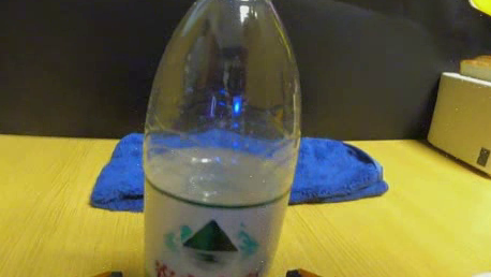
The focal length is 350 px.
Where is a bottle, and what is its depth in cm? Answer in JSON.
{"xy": [223, 120], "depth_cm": 11.3}
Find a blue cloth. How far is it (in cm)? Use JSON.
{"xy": [338, 176], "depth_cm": 38.5}
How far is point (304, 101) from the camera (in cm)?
50.5
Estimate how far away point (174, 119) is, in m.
0.12
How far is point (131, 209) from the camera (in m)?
0.32
